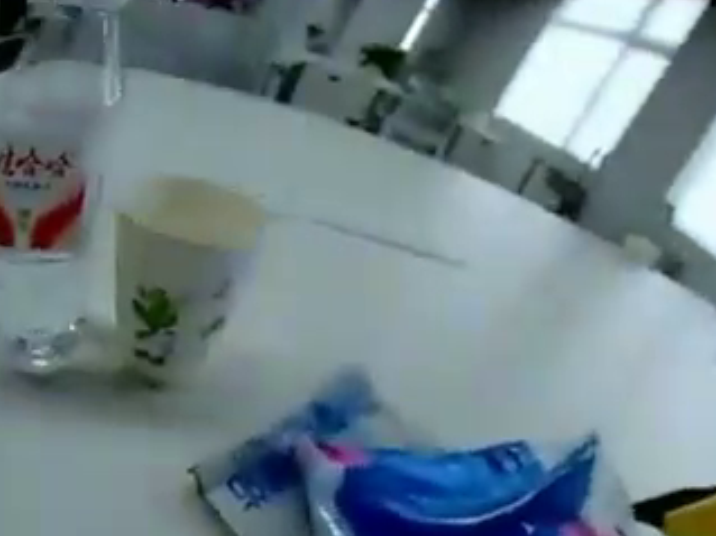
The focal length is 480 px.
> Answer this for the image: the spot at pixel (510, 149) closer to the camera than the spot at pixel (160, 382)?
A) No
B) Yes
A)
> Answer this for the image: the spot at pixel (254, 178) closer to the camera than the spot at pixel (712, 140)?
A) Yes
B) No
A)
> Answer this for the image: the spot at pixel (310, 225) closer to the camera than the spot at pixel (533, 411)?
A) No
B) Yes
A)
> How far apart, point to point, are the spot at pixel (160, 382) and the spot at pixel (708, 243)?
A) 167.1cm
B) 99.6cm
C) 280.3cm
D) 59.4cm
C)
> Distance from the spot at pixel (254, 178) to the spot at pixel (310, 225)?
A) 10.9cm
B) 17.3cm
A)
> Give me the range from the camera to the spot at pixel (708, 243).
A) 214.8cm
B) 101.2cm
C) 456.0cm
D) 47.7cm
A)
